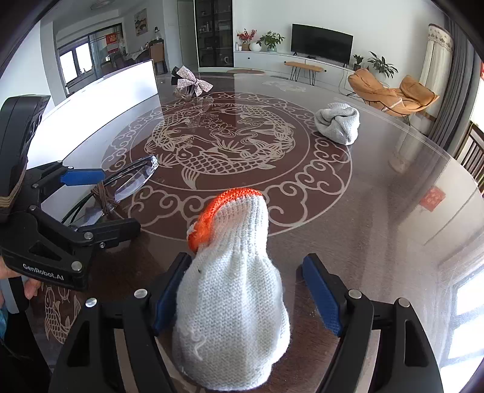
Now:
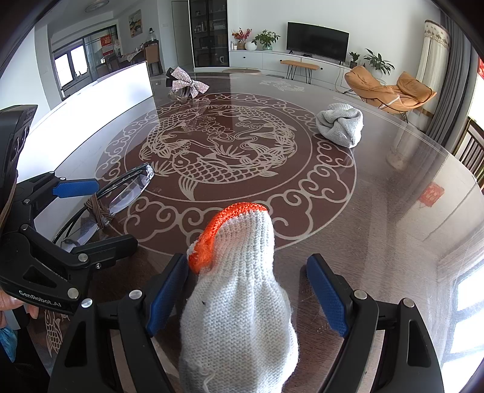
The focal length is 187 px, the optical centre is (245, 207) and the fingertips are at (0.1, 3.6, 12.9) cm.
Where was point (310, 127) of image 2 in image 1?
[309, 125]
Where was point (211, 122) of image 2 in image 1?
[214, 119]
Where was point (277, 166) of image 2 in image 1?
[275, 160]
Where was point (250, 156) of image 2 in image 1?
[250, 150]
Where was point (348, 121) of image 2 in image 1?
[345, 119]
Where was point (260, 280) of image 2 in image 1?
[253, 254]
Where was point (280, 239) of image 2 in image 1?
[275, 226]
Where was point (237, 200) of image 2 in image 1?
[235, 190]
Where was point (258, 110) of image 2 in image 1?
[259, 109]
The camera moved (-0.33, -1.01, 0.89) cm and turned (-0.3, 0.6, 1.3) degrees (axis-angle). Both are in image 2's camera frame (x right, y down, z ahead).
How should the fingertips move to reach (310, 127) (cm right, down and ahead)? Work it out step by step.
Same point in image 1: (309, 125)
Lens distortion: too large to triangulate
Depth ≈ 23.4 cm
Right of the camera ≈ 9.2 cm
Down from the camera ≈ -11.2 cm
Offset = (right, down, depth) − fingertips = (9.2, -11.2, 23.4) − (0.1, 3.6, 12.9) = (9.1, -14.8, 10.5) cm
Between the fingers? no
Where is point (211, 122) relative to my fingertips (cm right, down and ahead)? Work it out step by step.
Same point in image 1: (214, 119)
Lens distortion: small
Corrected for the turn = (214, 119) rotated by (0.3, -0.6, -1.3) degrees = (210, 118)
Shift in y = 118 − 122 = -4 px, too small to triangulate
Depth ≈ 24.2 cm
Right of the camera ≈ -4.8 cm
Down from the camera ≈ -12.0 cm
Offset = (right, down, depth) − fingertips = (-4.8, -12.0, 24.2) − (0.1, 3.6, 12.9) = (-4.9, -15.6, 11.3) cm
Between the fingers? no
